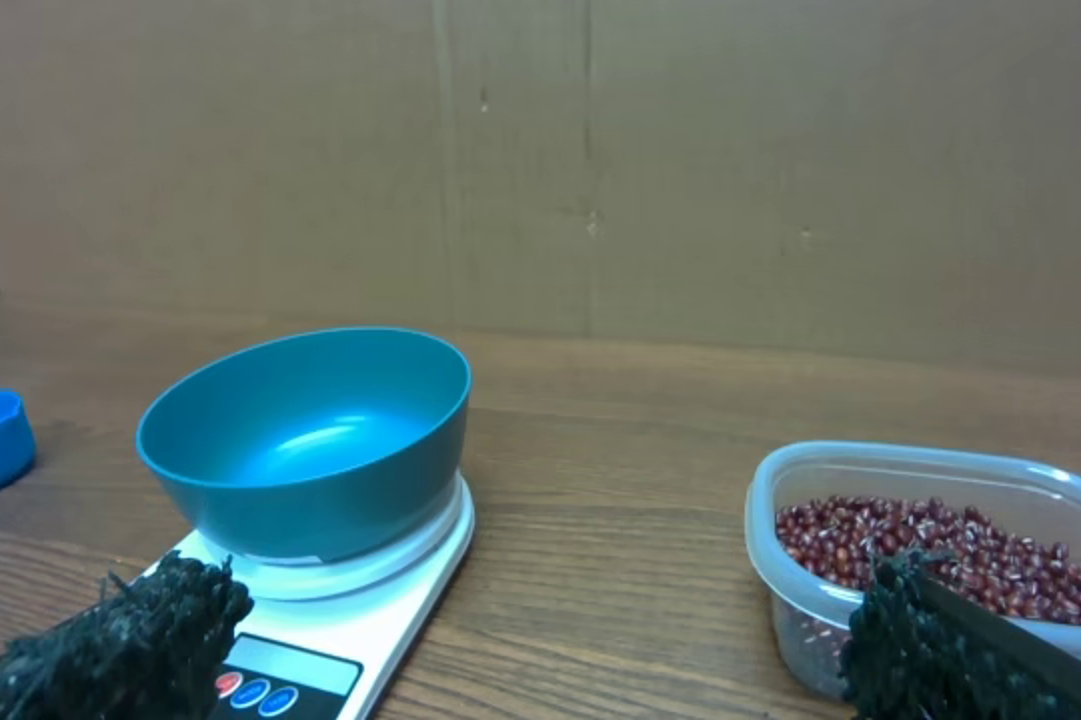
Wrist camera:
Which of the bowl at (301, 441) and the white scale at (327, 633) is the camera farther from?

The bowl

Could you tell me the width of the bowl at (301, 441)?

13.5 cm

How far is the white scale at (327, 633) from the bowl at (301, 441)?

14.2 cm

